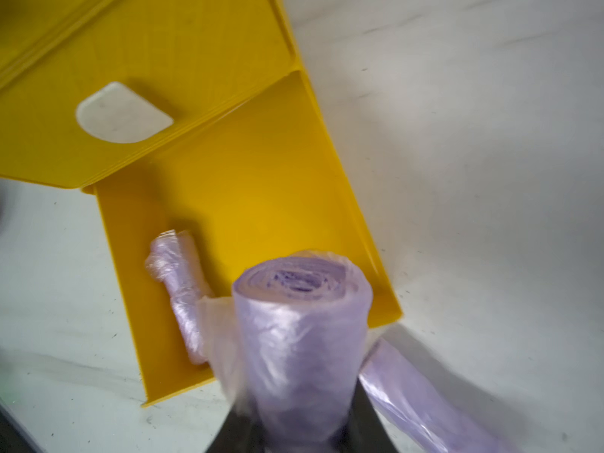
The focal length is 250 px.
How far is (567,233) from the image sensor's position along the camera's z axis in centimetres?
16.7

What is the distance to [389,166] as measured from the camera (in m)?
0.202

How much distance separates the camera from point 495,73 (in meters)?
0.188

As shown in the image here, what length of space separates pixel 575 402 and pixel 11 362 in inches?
21.46

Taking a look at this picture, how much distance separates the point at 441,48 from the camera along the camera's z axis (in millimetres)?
200

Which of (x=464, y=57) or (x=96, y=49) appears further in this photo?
(x=464, y=57)

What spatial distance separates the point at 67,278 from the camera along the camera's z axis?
0.957ft

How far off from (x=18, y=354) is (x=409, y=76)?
0.508 metres

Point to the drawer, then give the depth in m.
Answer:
(254,164), 0.232 m

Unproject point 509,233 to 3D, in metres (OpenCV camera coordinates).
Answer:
(0.144, 0.005, 0.176)

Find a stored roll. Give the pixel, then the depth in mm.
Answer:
(179,283), 212 mm

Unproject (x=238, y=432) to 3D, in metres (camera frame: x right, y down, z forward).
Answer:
(-0.015, 0.046, 0.061)

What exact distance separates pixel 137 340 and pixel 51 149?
132mm

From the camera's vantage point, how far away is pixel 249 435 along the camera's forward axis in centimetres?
6.1

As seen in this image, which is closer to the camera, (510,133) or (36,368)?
(510,133)

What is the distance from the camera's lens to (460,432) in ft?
0.497

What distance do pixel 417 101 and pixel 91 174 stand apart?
24.7 centimetres

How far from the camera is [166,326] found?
21.7 centimetres

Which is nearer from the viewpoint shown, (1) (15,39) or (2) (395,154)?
(1) (15,39)
